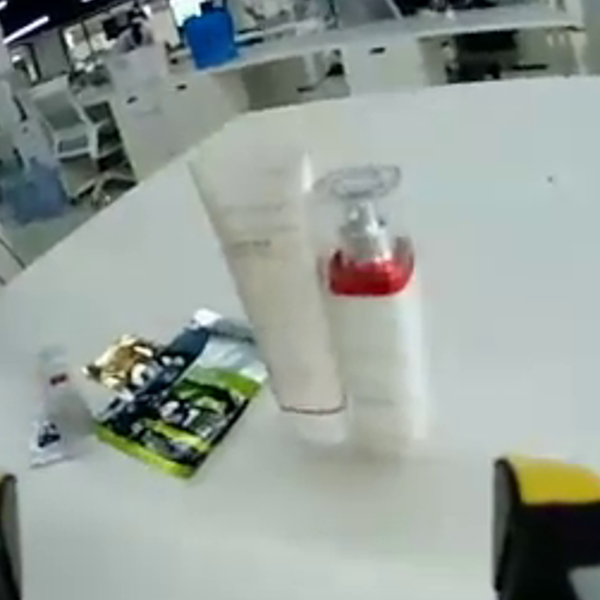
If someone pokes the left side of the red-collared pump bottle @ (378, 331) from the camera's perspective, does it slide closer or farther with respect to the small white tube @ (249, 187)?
farther
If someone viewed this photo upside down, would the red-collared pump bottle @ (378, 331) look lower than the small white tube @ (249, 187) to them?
no
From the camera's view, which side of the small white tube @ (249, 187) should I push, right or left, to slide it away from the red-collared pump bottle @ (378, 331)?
right
